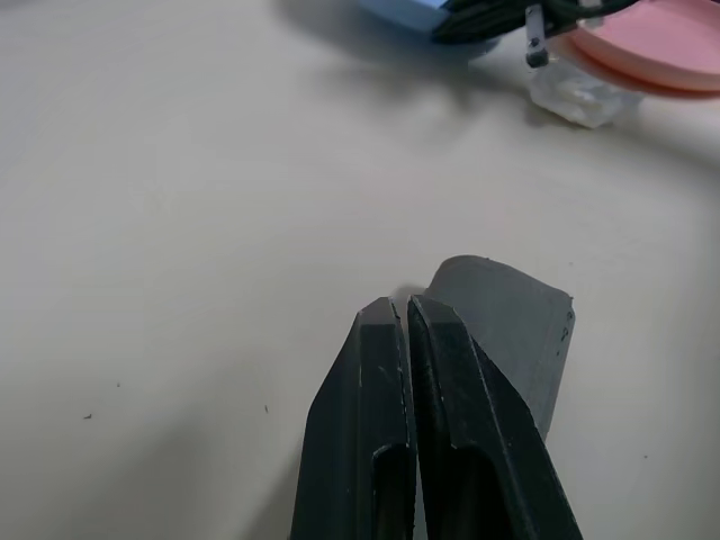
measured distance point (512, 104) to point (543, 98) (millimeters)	21
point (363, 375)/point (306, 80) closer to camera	point (363, 375)
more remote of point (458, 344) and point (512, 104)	point (512, 104)
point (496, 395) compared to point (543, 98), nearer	point (496, 395)
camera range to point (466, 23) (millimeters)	309
